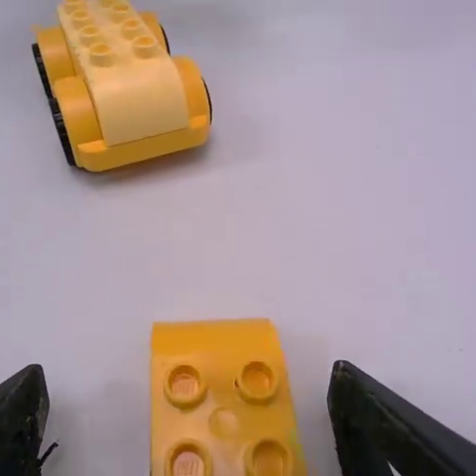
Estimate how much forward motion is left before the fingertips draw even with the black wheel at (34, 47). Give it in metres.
0.118 metres
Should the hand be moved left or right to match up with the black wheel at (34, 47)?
left
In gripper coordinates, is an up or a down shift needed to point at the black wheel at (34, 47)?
up
